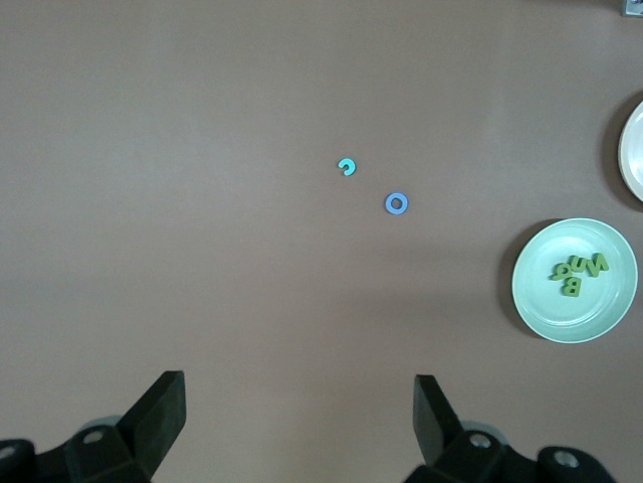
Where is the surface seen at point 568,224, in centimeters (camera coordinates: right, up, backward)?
(38.0, 3.3, -60.4)

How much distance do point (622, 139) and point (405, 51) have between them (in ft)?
1.187

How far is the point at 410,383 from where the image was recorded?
63.9cm

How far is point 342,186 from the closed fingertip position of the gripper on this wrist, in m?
0.466

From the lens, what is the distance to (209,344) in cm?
62.2

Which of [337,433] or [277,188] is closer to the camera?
[277,188]

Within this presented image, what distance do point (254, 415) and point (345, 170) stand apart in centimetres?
42.0

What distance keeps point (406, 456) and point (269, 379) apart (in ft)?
0.871

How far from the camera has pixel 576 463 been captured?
3.67 inches

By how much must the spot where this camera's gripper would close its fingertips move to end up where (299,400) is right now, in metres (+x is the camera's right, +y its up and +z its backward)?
(-0.030, -0.191, -0.471)

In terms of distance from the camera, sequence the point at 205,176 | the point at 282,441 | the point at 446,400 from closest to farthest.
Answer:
the point at 446,400, the point at 205,176, the point at 282,441

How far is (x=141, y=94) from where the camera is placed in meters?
0.580

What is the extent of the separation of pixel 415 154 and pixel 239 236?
0.301 m

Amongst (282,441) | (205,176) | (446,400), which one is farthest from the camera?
(282,441)

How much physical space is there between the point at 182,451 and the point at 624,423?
2.447 ft

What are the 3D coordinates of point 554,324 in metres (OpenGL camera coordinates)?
(0.372, -0.127, -0.626)

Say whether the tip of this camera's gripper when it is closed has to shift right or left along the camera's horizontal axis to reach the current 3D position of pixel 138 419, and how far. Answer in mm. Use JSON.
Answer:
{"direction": "left", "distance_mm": 45}

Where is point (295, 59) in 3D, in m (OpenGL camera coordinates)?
(-0.043, 0.278, -0.581)

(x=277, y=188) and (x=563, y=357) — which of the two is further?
(x=563, y=357)

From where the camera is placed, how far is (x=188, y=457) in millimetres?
641

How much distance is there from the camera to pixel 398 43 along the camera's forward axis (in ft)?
1.913

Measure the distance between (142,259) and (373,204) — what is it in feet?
1.214

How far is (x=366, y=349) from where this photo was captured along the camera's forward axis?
24.84 inches

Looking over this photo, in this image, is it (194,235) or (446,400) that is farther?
(194,235)

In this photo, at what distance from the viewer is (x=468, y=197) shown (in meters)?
0.610

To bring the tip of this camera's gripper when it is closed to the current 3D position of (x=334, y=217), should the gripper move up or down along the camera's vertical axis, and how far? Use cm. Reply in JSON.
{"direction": "up", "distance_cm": 10.6}

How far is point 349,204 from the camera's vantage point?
0.605 metres
